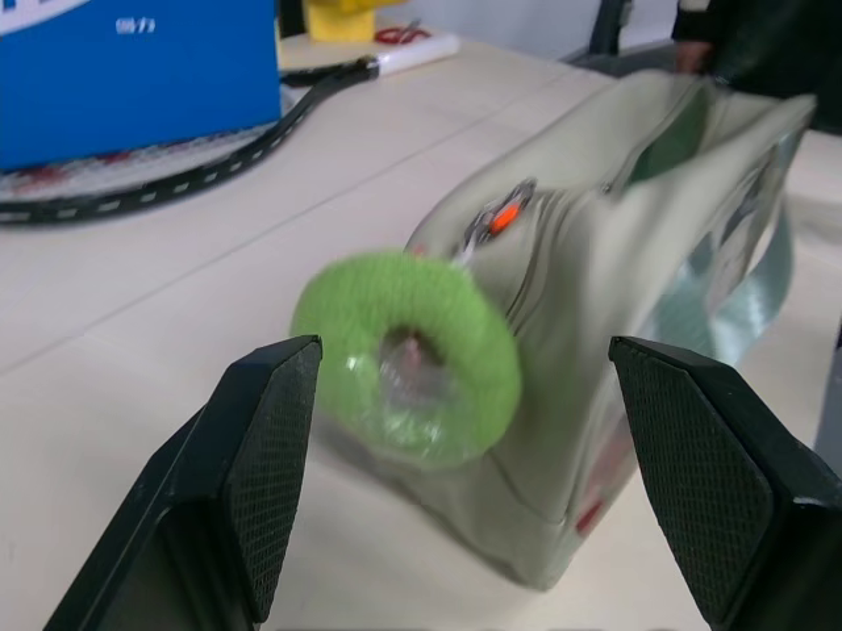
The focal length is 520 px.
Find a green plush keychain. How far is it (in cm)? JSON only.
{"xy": [370, 296], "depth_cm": 14.9}
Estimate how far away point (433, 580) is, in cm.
21.3
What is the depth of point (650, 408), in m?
0.089
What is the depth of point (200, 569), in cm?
6.1
